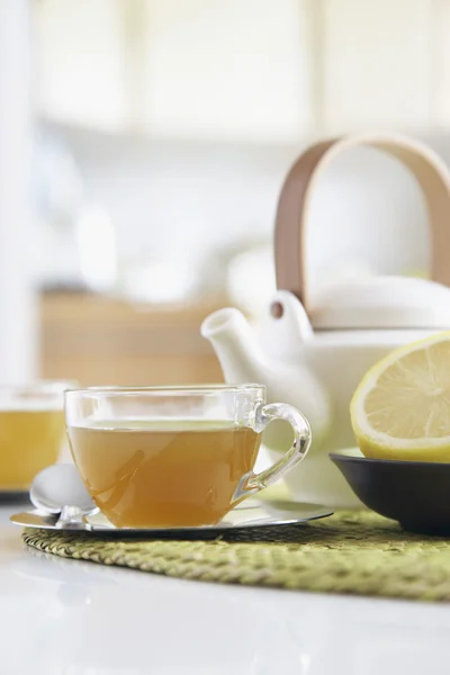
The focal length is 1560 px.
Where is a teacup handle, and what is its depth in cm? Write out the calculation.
Pixel: (287, 458)
Endpoints: (234, 503), (294, 407)
Size in the image = sqrt((294 - 234)**2 + (503 - 407)**2) = 113 px
True size ~ 5.3 cm
Depth = focal length * true size / size in the image = 1560 * 5.3 / 113 = 73.2 cm
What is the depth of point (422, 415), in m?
0.761
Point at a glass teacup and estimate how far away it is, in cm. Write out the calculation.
Pixel: (176, 450)
Endpoints: (72, 455), (308, 446)
Size in the image = sqrt((308 - 72)**2 + (455 - 446)**2) = 236 px
True size ~ 10.9 cm
Depth = focal length * true size / size in the image = 1560 * 10.9 / 236 = 72.1 cm
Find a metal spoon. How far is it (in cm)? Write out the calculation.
Pixel: (62, 495)
Endpoints: (39, 473), (86, 520)
Size in the image = sqrt((86 - 39)**2 + (520 - 473)**2) = 66 px
True size ~ 3.3 cm
Depth = focal length * true size / size in the image = 1560 * 3.3 / 66 = 78.0 cm
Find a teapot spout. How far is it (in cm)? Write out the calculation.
Pixel: (234, 345)
Endpoints: (216, 312), (254, 381)
Size in the image = sqrt((254 - 216)**2 + (381 - 312)**2) = 79 px
True size ~ 4.3 cm
Depth = focal length * true size / size in the image = 1560 * 4.3 / 79 = 84.9 cm
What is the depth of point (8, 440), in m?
0.940
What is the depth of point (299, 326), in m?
0.857
